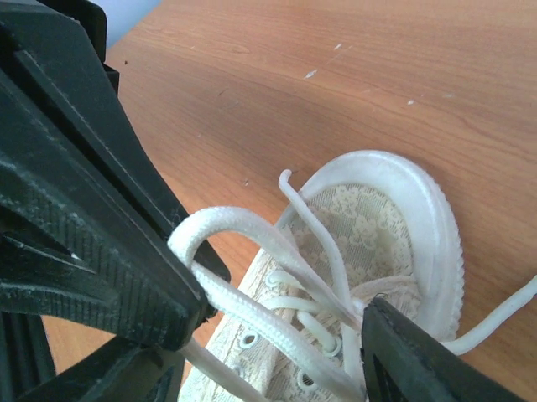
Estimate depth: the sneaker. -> The sneaker sits about 15.9cm away.
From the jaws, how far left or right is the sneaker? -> My estimate is 4.6cm right.
